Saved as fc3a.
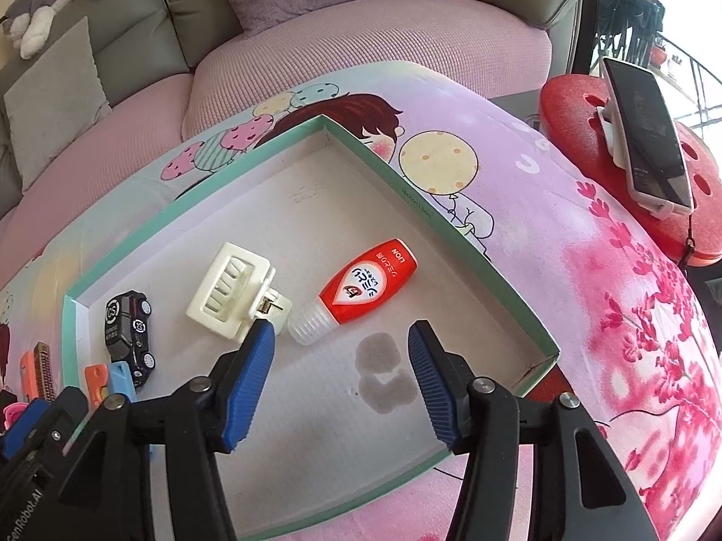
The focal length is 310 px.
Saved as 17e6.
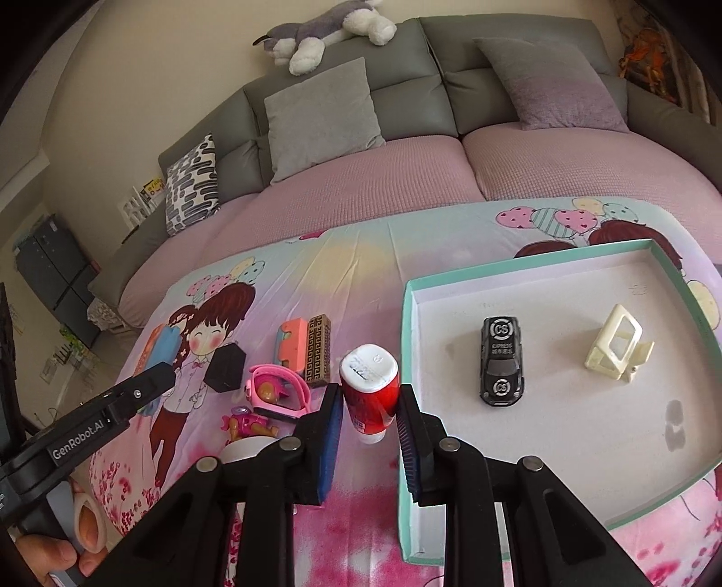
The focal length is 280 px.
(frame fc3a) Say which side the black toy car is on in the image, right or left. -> left
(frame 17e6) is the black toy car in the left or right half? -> right
